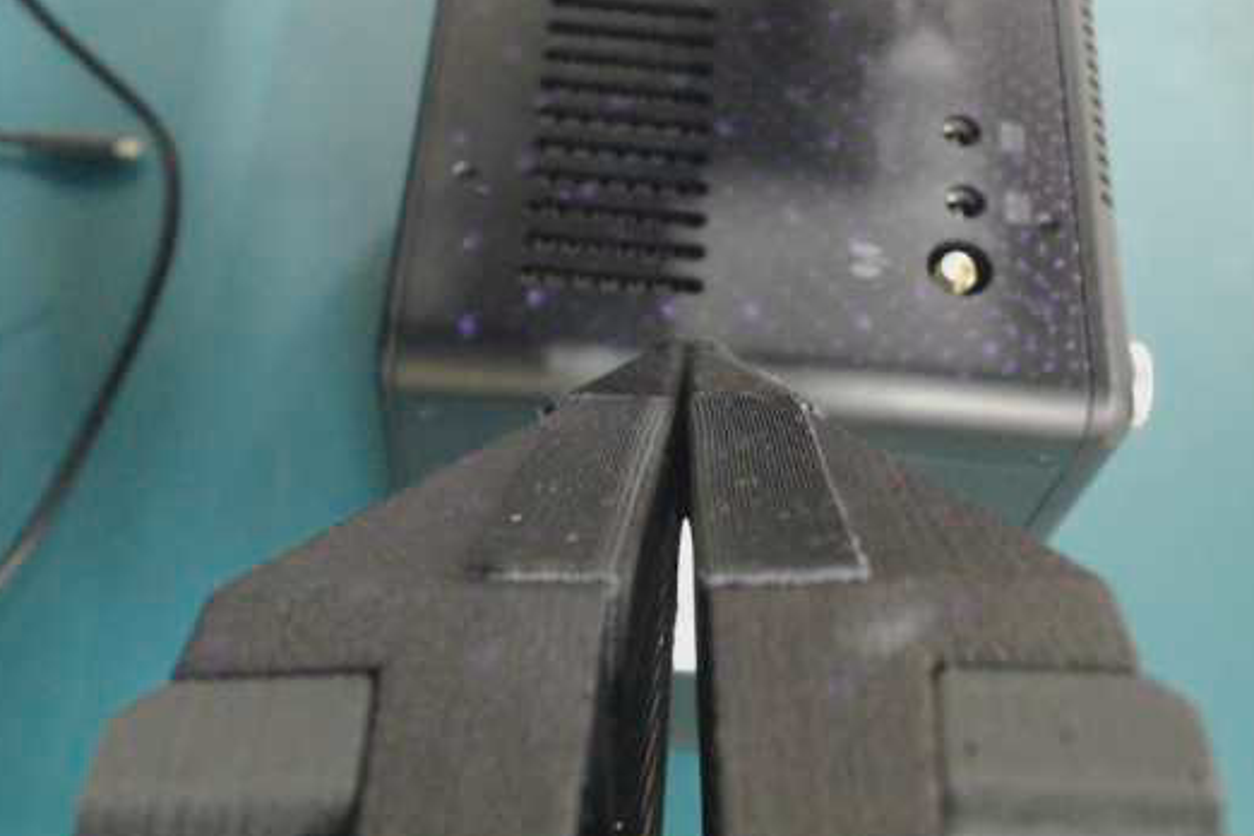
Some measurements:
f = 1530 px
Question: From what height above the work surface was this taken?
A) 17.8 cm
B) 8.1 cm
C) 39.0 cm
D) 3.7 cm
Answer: C

